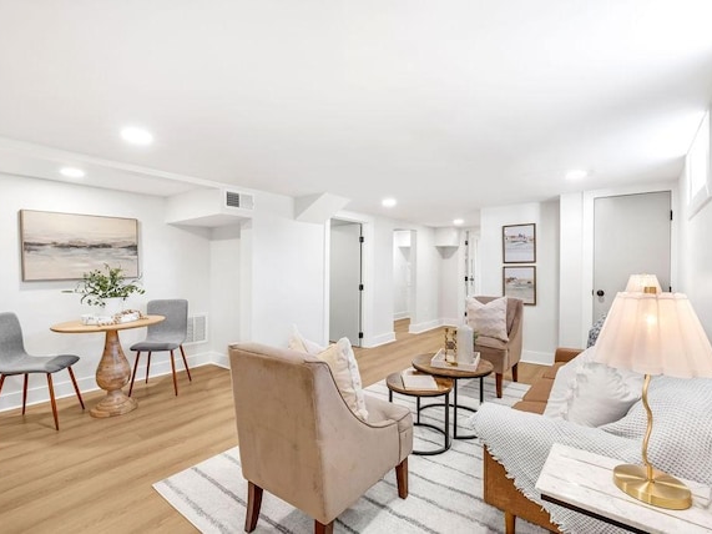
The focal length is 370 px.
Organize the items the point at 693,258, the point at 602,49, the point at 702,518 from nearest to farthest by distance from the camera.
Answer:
the point at 702,518
the point at 602,49
the point at 693,258

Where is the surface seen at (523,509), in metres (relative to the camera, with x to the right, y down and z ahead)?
(0.72, 1.05, 1.60)

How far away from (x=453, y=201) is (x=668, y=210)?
2261 millimetres

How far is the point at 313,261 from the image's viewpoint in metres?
4.97

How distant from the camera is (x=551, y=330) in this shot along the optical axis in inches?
196

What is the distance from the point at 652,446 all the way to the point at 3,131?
387 cm

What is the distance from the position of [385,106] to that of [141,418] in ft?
10.4

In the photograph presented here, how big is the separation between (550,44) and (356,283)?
482 cm

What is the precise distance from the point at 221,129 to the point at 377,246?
399 centimetres

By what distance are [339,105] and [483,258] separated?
13.2 ft

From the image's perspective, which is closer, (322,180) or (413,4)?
(413,4)

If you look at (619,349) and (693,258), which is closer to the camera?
(619,349)

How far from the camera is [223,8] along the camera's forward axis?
4.17 ft

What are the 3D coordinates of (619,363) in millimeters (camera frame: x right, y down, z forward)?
(872, 321, 1236)

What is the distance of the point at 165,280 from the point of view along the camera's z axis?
14.5ft

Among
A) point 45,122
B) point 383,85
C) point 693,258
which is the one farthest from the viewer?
point 693,258

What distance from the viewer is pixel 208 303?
16.0 feet

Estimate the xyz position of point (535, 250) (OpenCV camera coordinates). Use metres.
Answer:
(2.46, -0.23, 5.08)

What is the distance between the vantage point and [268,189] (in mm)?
4146

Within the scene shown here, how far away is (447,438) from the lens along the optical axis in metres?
2.56

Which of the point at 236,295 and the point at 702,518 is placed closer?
the point at 702,518

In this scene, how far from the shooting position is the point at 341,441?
1.57 meters

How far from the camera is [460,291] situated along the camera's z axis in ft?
25.8
